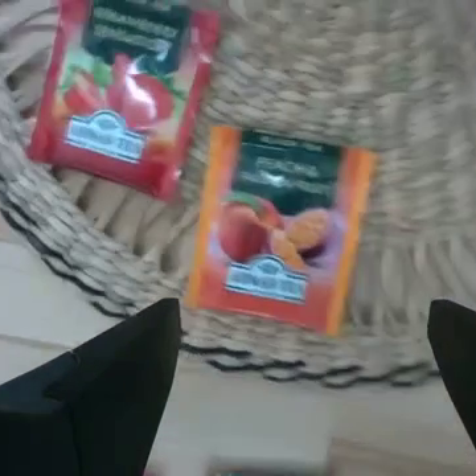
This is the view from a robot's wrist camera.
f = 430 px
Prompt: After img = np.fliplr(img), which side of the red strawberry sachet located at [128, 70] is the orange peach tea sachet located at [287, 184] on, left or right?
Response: Left

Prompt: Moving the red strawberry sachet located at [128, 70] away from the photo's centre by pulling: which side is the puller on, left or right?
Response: Left

